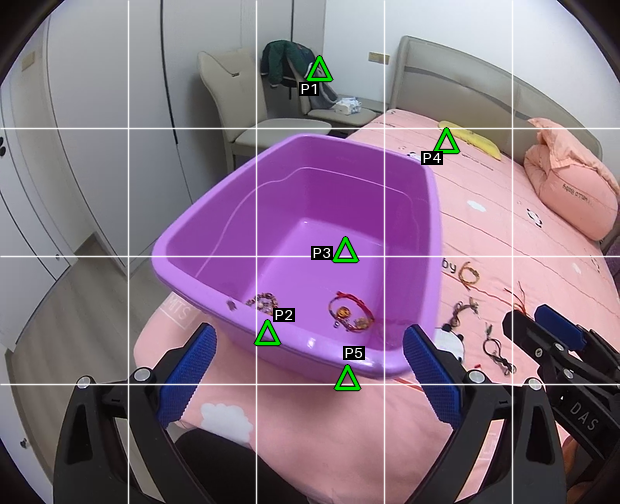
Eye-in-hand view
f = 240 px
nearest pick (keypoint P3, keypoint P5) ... Keypoint P5
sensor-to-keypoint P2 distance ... 14 cm
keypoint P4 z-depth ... 107 cm
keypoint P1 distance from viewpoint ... 112 cm
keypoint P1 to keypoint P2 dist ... 157 cm
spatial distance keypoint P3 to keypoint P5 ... 26 cm
